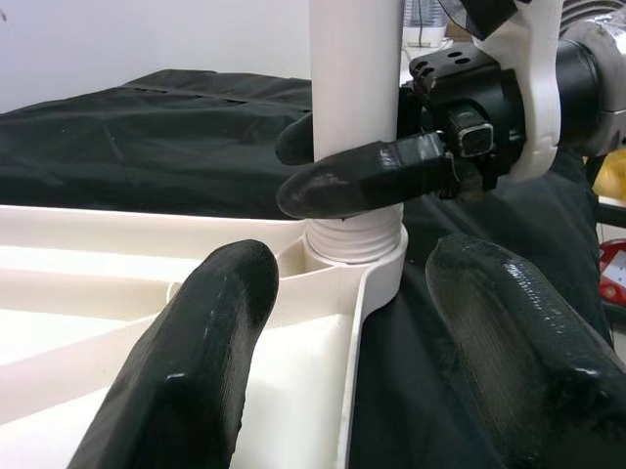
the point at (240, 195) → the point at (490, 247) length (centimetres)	26.8
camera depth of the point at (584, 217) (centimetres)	30.6
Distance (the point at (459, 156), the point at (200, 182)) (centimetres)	24.8
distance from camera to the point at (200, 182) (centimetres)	34.7
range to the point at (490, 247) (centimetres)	8.2
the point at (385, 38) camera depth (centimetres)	15.4
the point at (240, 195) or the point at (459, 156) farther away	point at (240, 195)
